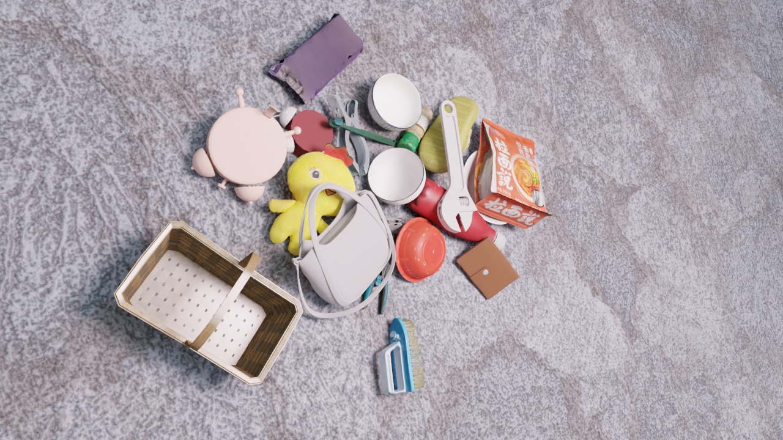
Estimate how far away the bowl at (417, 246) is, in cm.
110.5
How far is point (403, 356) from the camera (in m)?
1.018
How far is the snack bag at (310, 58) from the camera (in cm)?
109.1
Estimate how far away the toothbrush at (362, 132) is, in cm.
109.4
